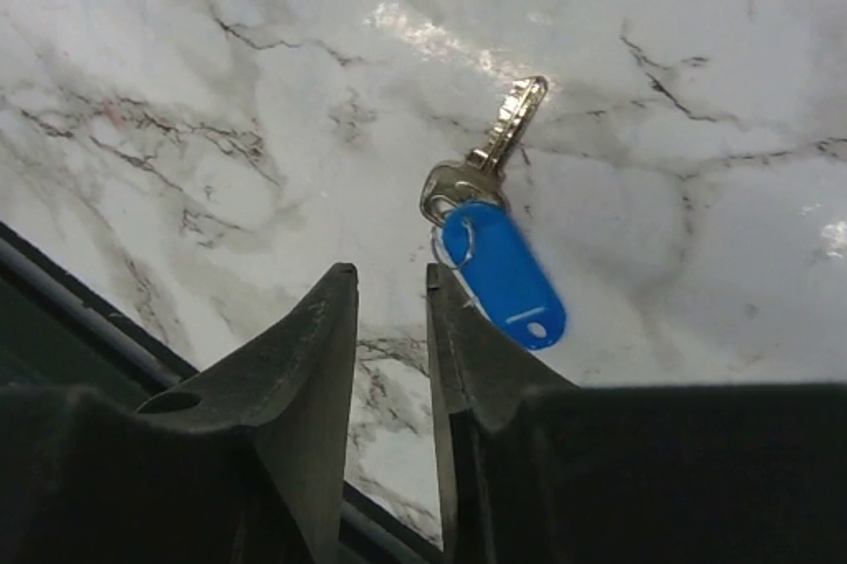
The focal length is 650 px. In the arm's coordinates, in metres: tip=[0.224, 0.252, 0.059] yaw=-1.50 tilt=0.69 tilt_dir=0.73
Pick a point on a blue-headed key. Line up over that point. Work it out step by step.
Blue-headed key: at (487, 250)
Going straight down, the gripper lands at: (461, 216)
Offset right in the picture ≈ 0.007 m
Offset up in the picture ≈ -0.010 m
Picture right, in the arm's axes = (cos(yaw), sin(yaw)) = (cos(-1.50), sin(-1.50)) = (0.071, -0.997)
Picture up, in the arm's axes = (-sin(yaw), cos(yaw)) = (0.997, 0.071)
Move = offset right × picture right + offset up × picture up = 0.007 × (0.071, -0.997) + (-0.010) × (0.997, 0.071) = (-0.009, -0.008) m
Target = tip + move = (0.224, 0.252) + (-0.009, -0.008) = (0.215, 0.244) m
Distance to move = √((-0.009)² + (-0.008)²) = 0.012 m
Lined up to begin with (within 0.02 m)? 0.012 < 0.02, so yes
